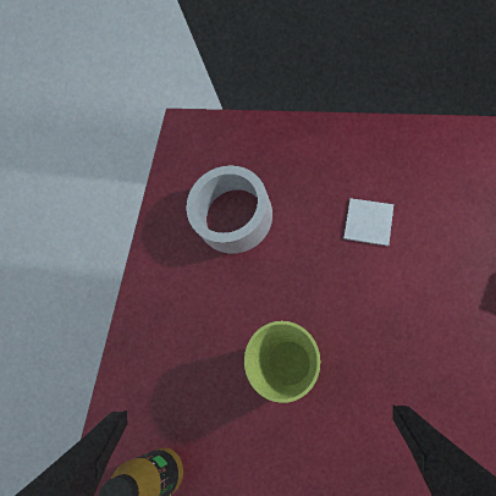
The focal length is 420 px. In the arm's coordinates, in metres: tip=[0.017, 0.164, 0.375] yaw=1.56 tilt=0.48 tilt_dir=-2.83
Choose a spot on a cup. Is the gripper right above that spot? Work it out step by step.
Cup: at (282, 362)
Spot straight below the gripper: (309, 389)
Offset right in the picture ~ -0.032 m
Offset up in the picture ~ 0.027 m
Picture right, in the arm's axes = (cos(yaw), sin(yaw)) = (cos(1.56), sin(1.56)) = (0.011, 1.000)
Picture up, in the arm's axes = (-sin(yaw), cos(yaw)) = (-1.000, 0.011)
Move = offset right * picture right + offset up * picture up = -0.032 * (0.011, 1.000) + 0.027 * (-1.000, 0.011) = (-0.027, -0.032) m
Target = tip + move = (0.017, 0.164) + (-0.027, -0.032) = (-0.010, 0.132) m
Distance to move = sqrt((-0.027)**2 + (-0.032)**2) = 0.042 m
Lined up (within 0.02 m)? 0.042 >= 0.02, so no
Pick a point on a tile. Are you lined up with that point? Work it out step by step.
Tile: at (369, 221)
Spot straight below the gripper: (309, 389)
Offset right in the picture ~ 0.079 m
Offset up in the picture ~ 0.183 m
Picture right, in the arm's axes = (cos(yaw), sin(yaw)) = (cos(1.56), sin(1.56)) = (0.011, 1.000)
Picture up, in the arm's axes = (-sin(yaw), cos(yaw)) = (-1.000, 0.011)
Move = offset right * picture right + offset up * picture up = 0.079 * (0.011, 1.000) + 0.183 * (-1.000, 0.011) = (-0.182, 0.081) m
Target = tip + move = (0.017, 0.164) + (-0.182, 0.081) = (-0.165, 0.245) m
Distance to move = sqrt((-0.182)**2 + 0.081**2) = 0.199 m
Lined up (within 0.02 m)? 0.199 >= 0.02, so no
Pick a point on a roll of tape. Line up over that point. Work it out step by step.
Roll of tape: at (216, 188)
Spot straight below the gripper: (309, 389)
Offset right in the picture ~ -0.108 m
Offset up in the picture ~ 0.237 m
Picture right, in the arm's axes = (cos(yaw), sin(yaw)) = (cos(1.56), sin(1.56)) = (0.011, 1.000)
Picture up, in the arm's axes = (-sin(yaw), cos(yaw)) = (-1.000, 0.011)
Move = offset right * picture right + offset up * picture up = -0.108 * (0.011, 1.000) + 0.237 * (-1.000, 0.011) = (-0.238, -0.105) m
Target = tip + move = (0.017, 0.164) + (-0.238, -0.105) = (-0.221, 0.059) m
Distance to move = sqrt((-0.238)**2 + (-0.105)**2) = 0.260 m
Lined up to begin with (within 0.02 m)? 0.260 >= 0.02, so no
